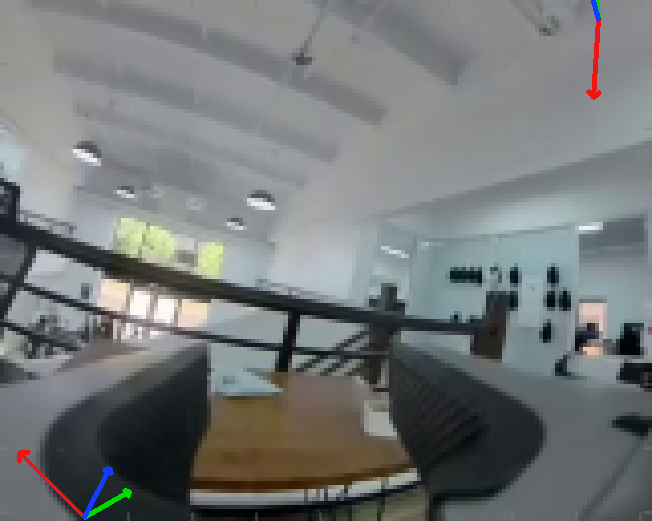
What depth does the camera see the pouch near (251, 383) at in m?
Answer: Approx. 0.76m
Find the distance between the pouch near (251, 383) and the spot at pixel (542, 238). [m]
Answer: Approx. 4.21m
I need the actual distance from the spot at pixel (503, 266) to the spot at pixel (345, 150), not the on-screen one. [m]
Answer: Approx. 3.30m
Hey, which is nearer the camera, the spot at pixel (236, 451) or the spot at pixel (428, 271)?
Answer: The spot at pixel (236, 451)
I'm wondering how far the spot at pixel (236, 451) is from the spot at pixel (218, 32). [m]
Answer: Approx. 4.01m
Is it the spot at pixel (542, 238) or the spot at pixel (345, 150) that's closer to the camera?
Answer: The spot at pixel (542, 238)
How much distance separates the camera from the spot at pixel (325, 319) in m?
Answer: Approx. 1.33m
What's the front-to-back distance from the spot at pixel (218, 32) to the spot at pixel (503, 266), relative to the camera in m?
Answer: Approx. 1.29m
